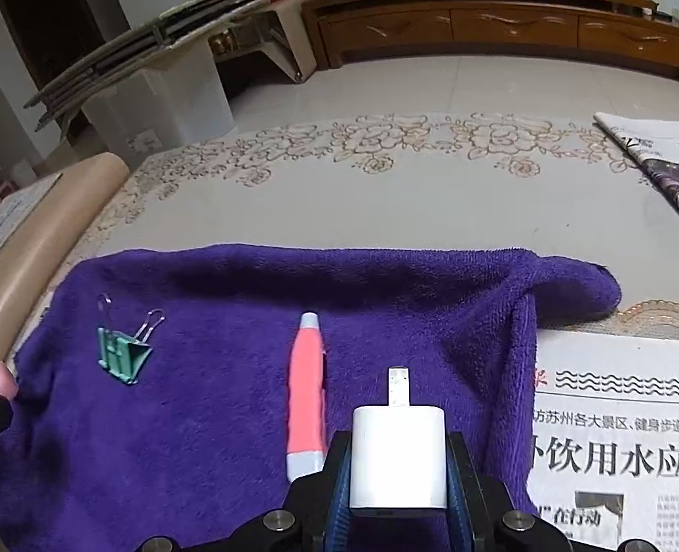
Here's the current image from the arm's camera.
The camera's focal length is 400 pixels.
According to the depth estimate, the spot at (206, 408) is nineteen centimetres from the camera.
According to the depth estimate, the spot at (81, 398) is twenty-three centimetres from the camera.
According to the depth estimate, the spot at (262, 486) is sixteen centimetres from the camera.
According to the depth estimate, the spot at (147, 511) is sixteen centimetres from the camera.
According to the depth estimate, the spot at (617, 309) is seventeen centimetres from the camera.
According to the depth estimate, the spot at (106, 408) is twenty-one centimetres from the camera.
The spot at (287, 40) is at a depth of one hundred sixty-seven centimetres.
